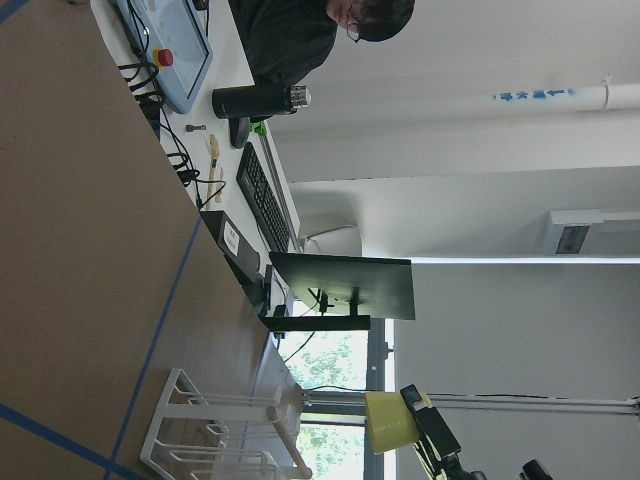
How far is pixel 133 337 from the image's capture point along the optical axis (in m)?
0.602

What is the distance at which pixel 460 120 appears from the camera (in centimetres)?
246.3

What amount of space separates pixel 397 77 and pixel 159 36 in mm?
2081

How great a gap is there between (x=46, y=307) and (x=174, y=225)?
266mm

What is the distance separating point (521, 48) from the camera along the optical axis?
2.477 meters

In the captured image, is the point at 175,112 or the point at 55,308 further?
the point at 175,112

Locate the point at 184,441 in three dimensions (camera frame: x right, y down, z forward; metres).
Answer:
(-0.210, 0.307, 0.718)

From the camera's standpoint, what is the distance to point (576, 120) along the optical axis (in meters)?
2.326

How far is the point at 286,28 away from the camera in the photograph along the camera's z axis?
55.18 inches

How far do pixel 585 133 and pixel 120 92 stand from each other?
2.319 m

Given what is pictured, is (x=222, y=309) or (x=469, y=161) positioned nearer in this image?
(x=222, y=309)

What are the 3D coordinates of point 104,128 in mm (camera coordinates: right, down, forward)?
(-259, -137, 557)

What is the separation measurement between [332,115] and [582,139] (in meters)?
1.258

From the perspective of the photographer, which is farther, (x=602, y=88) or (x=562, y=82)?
(x=562, y=82)

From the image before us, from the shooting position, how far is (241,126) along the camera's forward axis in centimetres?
119.5

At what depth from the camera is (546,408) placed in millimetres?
1215

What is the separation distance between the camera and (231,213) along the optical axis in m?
1.185

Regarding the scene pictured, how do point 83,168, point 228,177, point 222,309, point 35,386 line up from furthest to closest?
point 228,177, point 222,309, point 83,168, point 35,386

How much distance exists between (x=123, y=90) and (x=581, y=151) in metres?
2.231

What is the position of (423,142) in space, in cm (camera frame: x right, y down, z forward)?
(54.2, -52.8, 244.9)

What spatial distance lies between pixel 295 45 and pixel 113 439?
1.234m

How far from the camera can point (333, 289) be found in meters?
1.173

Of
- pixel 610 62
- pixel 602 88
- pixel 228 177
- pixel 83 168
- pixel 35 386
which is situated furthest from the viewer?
pixel 610 62
